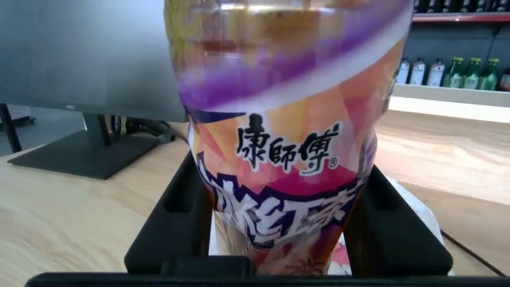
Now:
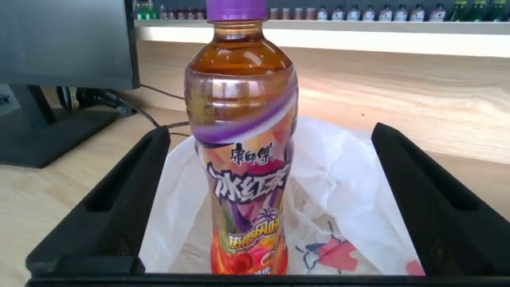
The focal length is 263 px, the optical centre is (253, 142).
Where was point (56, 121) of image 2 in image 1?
[111, 143]
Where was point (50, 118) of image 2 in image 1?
[107, 140]
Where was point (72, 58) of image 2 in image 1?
[139, 97]
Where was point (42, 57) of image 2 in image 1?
[116, 95]
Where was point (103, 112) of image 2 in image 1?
[147, 138]
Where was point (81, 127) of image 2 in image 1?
[132, 150]
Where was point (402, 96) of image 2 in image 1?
[393, 139]
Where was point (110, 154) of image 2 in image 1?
[157, 172]
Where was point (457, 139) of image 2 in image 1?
[438, 175]
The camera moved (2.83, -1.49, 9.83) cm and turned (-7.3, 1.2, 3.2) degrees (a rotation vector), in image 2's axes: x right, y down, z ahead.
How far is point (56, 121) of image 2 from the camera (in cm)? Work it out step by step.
Match in image 1: (111, 143)
Lens distortion: small
Corrected for the turn = (111, 143) rotated by (7.3, -1.2, -3.2) degrees = (102, 117)
Disparity in x = 102 − 56 = 46 px
Pixels from centre = 102 − 253 = -151 px
Depth = (focal length × move right − pixels from centre × move ahead) / disparity = (263 × 2.83 − (-151) × 9.83) / 46 = (744.29 − (-1484.33)) / 46 = 2228.62 / 46 = 48.4 cm
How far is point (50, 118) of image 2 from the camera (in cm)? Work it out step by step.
Match in image 1: (107, 140)
Lens distortion: small
Corrected for the turn = (107, 140) rotated by (7.3, -1.2, -3.2) degrees = (98, 115)
Disparity in x = 98 − 50 = 48 px
Pixels from centre = 98 − 253 = -155 px
Depth = (focal length × move right − pixels from centre × move ahead) / disparity = (263 × 2.83 − (-155) × 9.83) / 48 = (744.29 − (-1523.65)) / 48 = 2267.94 / 48 = 47.2 cm
